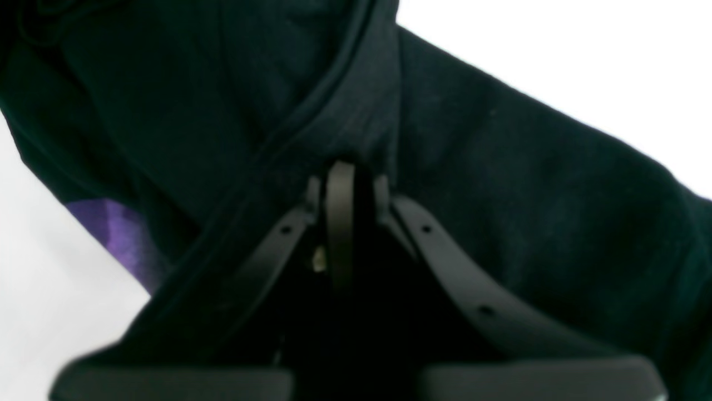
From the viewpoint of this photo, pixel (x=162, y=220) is 13.5 centimeters away.
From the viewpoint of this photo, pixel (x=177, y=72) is 13.0 centimeters away.
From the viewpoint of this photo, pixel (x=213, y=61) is 12.8 centimeters away.
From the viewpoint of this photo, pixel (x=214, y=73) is 12.9 centimeters away.
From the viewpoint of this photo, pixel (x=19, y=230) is 16.4 centimeters away.
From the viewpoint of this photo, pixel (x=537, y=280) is 12.6 centimeters away.
